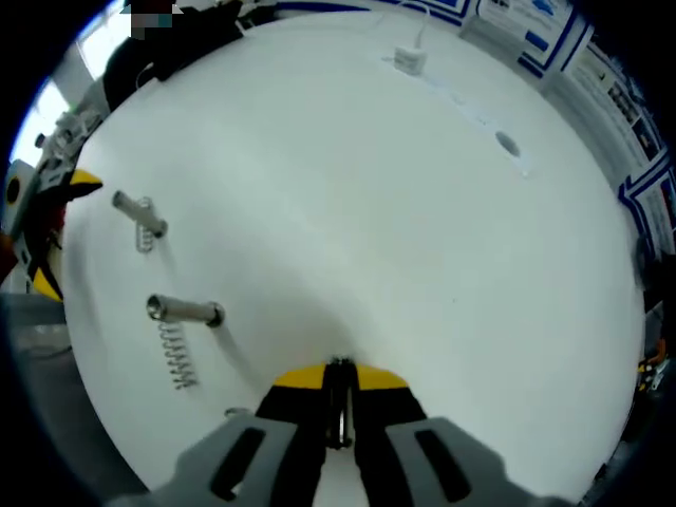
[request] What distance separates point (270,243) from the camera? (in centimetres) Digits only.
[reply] 13.9
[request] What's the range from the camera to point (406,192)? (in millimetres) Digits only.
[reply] 154
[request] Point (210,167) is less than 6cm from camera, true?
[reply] no
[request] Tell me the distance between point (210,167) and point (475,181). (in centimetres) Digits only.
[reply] 23.3
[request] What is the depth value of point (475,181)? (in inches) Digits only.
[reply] 6.4
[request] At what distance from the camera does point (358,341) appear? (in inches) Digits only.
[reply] 4.9
